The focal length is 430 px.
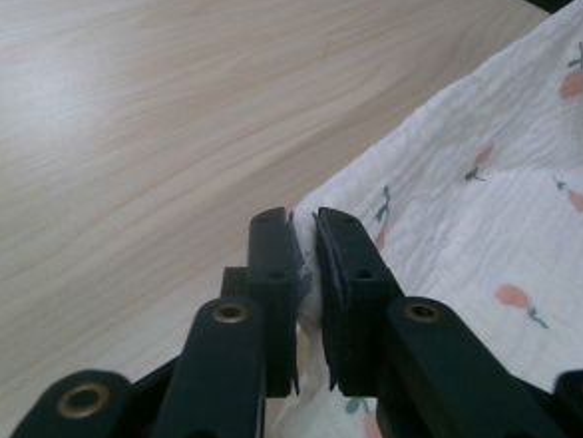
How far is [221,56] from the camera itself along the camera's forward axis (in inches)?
10.73

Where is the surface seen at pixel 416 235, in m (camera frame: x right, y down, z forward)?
(0.056, 0.008, 0.199)

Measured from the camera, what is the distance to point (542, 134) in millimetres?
257

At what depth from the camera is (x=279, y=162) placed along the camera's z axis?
225 mm

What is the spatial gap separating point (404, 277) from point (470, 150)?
3.10 inches

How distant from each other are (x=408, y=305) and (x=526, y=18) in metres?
0.481

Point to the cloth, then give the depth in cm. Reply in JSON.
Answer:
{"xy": [514, 225], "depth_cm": 23.2}

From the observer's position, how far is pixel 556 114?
254 millimetres

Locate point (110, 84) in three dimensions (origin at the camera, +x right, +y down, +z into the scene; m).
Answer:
(-0.100, -0.074, 0.229)

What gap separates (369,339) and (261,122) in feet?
0.602

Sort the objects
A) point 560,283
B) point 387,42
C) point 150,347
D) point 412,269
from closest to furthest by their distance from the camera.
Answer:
point 150,347 → point 412,269 → point 560,283 → point 387,42

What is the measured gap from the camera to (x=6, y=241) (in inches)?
6.26

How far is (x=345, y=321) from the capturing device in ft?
0.250

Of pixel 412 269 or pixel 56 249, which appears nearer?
pixel 56 249

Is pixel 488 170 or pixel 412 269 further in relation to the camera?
pixel 488 170

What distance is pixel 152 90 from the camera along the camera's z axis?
0.235 metres

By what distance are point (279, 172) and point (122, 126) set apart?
0.273ft

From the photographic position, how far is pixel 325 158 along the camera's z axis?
0.236 m
